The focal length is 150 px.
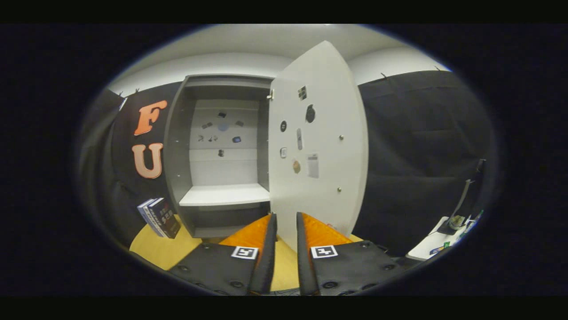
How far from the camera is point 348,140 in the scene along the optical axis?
213 millimetres

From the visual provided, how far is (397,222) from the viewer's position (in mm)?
763

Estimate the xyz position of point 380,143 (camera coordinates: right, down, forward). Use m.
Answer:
(0.674, -0.185, 0.877)

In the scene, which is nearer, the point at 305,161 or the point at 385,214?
the point at 305,161

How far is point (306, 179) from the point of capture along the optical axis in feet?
1.061

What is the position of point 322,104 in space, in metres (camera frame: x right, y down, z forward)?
(0.071, -0.140, 0.262)

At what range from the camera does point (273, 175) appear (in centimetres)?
49.9

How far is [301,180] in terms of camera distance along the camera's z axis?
342 millimetres

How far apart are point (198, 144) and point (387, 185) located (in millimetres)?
1235

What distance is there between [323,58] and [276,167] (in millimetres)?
387

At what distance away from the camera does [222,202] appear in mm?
496

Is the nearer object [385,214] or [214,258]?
[214,258]

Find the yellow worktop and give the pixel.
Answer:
[159,248]

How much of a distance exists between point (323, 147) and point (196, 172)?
69.3cm

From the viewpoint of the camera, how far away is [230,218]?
74.1 cm

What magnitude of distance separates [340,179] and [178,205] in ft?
1.744

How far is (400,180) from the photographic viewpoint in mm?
767

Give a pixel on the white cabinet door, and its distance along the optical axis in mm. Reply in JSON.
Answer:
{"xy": [319, 146], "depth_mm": 277}
